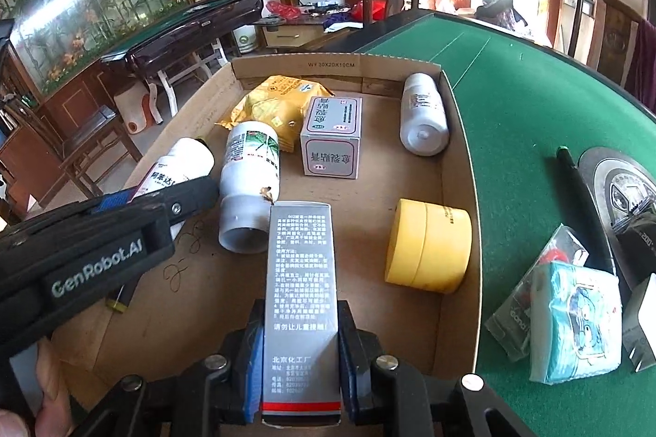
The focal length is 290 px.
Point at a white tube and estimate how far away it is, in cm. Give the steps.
Location: (251, 179)
Edge pixels: (219, 186), (278, 187)
Size in pixels = sqrt((278 - 219)^2 + (187 - 186)^2) = 59 px
Physical size ≈ 3.2 cm
Depth = focal length * physical size / size in pixels = 290 * 3.2 / 59 = 15.7 cm
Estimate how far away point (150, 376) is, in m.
0.13
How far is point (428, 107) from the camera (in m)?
0.16
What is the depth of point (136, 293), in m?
0.16
